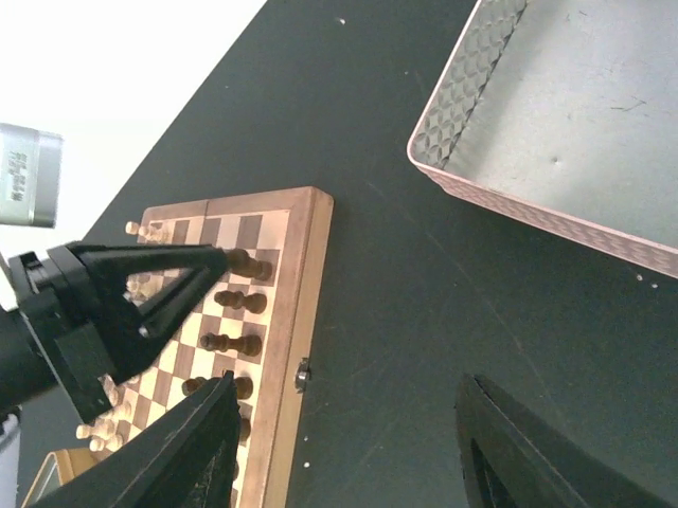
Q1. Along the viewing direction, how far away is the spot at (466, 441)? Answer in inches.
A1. 3.4 in from the camera.

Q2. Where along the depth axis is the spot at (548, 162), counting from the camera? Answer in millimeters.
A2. About 237 mm.

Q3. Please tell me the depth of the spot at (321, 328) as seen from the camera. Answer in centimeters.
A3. Roughly 32.0 cm from the viewpoint.

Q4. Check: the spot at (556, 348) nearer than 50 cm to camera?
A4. yep

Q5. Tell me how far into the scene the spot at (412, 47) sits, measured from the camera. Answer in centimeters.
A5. Around 32.7 cm.

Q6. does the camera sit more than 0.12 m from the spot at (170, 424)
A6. nope

